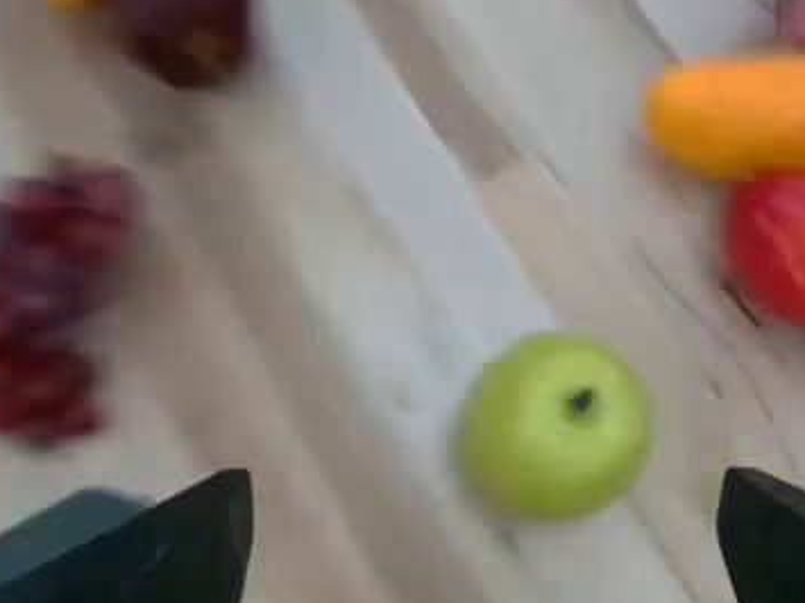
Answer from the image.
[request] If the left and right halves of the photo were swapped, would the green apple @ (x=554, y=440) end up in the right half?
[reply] No
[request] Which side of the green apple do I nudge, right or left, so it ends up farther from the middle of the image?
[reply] Left
